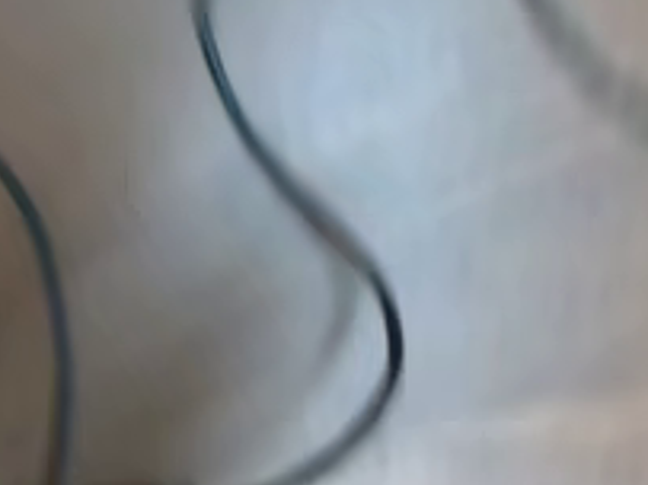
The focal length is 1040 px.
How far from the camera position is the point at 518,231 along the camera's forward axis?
1.301 feet

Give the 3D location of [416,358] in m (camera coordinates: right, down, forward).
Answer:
(0.035, 0.043, 0.393)

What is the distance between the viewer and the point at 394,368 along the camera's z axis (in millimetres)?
392

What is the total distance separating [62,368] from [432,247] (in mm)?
143

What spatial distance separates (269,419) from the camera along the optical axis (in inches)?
15.24

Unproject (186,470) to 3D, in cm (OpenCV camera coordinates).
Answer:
(-5.0, 8.3, 38.4)

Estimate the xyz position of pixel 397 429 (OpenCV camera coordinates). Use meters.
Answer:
(0.027, 0.069, 0.393)

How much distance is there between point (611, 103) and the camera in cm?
40.0

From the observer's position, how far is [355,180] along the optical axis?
1.275 feet

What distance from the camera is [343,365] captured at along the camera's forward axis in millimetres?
390

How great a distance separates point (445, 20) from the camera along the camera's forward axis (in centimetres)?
39.1

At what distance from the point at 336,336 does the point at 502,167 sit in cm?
9.0

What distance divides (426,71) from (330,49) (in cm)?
3.7

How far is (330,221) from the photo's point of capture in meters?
0.39

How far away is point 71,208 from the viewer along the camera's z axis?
37.7 centimetres

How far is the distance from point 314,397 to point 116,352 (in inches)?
2.93

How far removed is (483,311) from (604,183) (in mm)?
68

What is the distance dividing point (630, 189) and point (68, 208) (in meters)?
0.21
